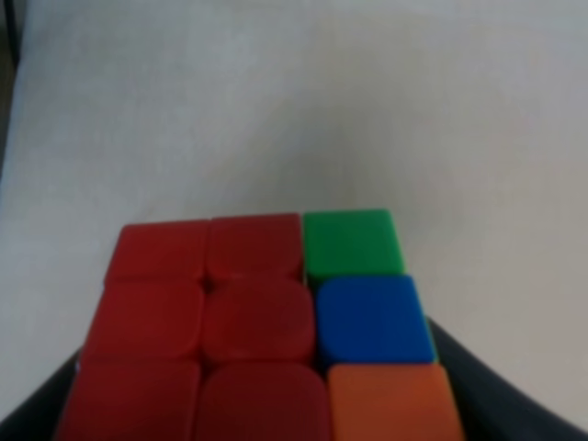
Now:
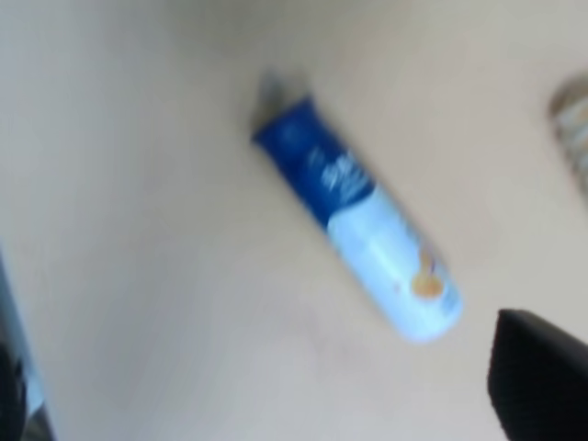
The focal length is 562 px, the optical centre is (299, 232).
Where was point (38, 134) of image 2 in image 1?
out of view
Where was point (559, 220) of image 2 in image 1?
out of view
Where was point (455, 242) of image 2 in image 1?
out of view
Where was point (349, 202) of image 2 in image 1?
out of view
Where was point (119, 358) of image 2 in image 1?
out of view
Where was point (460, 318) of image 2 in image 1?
out of view
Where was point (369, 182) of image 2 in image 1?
out of view
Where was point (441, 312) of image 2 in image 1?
out of view
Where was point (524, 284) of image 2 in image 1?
out of view
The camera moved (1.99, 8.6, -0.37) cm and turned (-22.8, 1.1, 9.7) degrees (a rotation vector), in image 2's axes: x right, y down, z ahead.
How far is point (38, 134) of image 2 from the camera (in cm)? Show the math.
Match in image 1: out of view, so can't triangulate
Depth by eye ~ 34.1 cm
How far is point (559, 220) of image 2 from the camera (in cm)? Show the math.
Match in image 1: out of view, so can't triangulate
Depth by eye ~ 42.7 cm
